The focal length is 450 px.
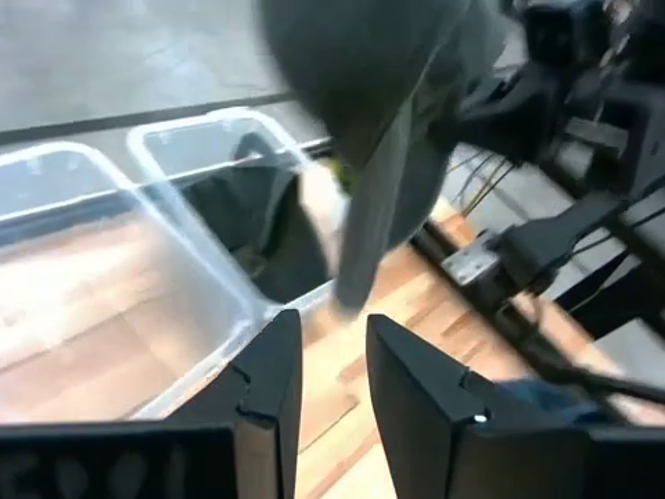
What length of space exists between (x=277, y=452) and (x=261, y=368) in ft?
0.054

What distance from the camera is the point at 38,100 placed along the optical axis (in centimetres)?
165.1

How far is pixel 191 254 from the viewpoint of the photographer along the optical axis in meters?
0.458

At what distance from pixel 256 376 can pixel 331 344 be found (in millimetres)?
574

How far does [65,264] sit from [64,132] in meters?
1.401

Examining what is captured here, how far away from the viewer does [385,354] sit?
8.8 cm

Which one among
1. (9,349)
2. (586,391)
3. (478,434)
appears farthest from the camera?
(586,391)

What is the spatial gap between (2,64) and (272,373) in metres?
2.199

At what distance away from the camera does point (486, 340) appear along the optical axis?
774 millimetres

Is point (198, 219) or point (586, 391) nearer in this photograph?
point (198, 219)

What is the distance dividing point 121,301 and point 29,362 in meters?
0.116

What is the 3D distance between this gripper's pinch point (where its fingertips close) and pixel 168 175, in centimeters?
44.1

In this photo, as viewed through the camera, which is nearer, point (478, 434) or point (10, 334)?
point (478, 434)

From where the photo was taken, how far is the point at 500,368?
29.60 inches

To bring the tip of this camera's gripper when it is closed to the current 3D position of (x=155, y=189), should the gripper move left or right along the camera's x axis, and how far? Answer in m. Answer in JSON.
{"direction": "left", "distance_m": 0.193}

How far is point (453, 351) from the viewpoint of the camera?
2.361 ft

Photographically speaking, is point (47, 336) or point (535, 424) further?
point (47, 336)

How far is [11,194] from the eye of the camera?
38.8 cm

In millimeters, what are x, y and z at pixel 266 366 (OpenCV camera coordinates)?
(-11, 20, 75)

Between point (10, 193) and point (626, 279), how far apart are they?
943 millimetres

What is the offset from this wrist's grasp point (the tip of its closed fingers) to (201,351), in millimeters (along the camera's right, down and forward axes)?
(-159, 102, 415)

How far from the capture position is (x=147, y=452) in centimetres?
3.5

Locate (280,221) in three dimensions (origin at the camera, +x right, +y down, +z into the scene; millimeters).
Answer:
(-64, -34, 543)

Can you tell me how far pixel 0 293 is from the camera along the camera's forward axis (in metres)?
0.448

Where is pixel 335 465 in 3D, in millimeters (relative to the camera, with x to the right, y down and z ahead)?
(3, 251, 520)

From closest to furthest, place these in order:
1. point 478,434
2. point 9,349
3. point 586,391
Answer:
1. point 478,434
2. point 9,349
3. point 586,391

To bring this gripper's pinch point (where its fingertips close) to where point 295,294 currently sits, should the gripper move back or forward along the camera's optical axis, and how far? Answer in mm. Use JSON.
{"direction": "forward", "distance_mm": 396}
